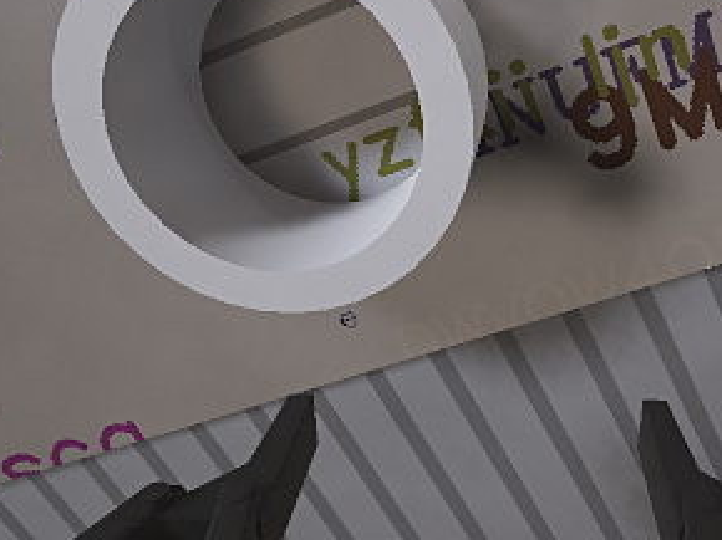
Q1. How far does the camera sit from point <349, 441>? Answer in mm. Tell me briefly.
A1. I'd say 266 millimeters.

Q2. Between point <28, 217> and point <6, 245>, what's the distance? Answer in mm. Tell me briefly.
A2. About 15 millimeters.

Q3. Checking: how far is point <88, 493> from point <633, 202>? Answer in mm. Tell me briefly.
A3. roughly 242 millimeters

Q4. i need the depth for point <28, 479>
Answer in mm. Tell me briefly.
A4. 310 millimeters from the camera.

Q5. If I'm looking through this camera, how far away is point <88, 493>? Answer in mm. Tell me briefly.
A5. 307 millimeters from the camera.

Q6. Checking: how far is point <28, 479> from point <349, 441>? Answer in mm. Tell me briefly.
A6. About 132 millimeters, straight-line.

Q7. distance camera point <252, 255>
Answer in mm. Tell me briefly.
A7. 186 millimeters, roughly.

